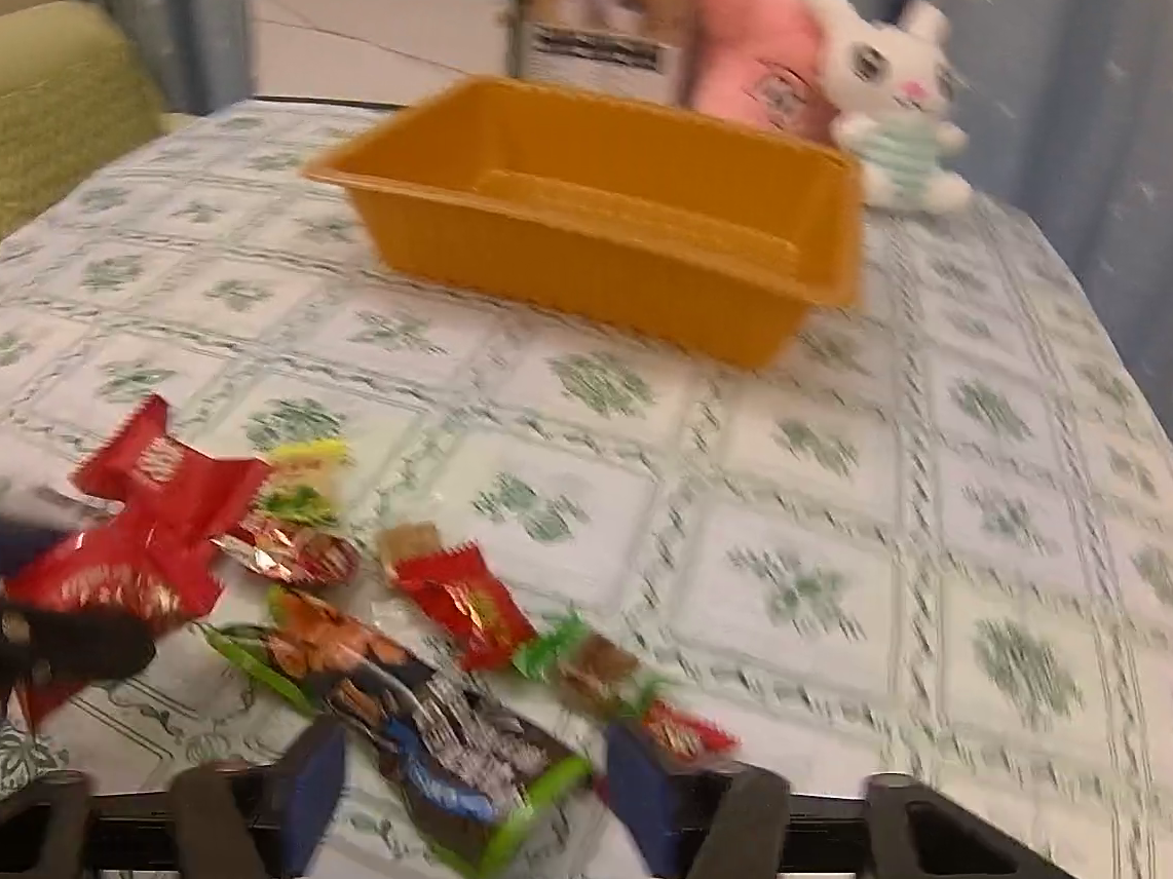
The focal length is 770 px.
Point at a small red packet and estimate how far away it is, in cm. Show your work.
Location: (452, 586)
Edges: (438, 624), (495, 577)
Span in pixels = √((495 − 438)² + (624 − 577)²) = 74 px
Actual span ≈ 2.2 cm
Depth = focal length × actual span ÷ span in pixels = 770 × 2.2 ÷ 74 = 22.9 cm
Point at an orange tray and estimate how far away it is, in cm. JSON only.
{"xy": [549, 225], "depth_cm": 30.7}
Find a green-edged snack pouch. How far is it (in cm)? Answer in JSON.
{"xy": [475, 772], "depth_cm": 18.7}
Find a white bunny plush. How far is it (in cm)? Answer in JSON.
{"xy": [885, 77], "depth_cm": 43.1}
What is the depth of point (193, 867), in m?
0.070
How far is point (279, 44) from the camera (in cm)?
59.4
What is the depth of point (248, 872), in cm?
7.0
